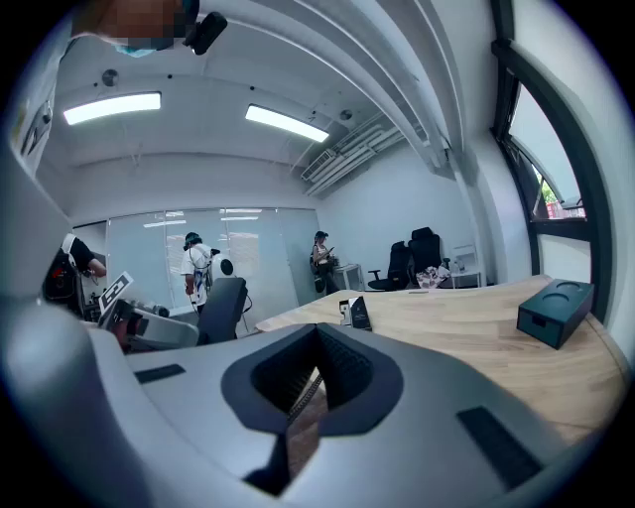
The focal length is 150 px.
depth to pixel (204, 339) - 0.11 meters
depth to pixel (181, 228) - 2.08 meters
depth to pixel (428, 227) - 2.11 meters
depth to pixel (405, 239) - 2.47 meters
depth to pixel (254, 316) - 2.55 meters
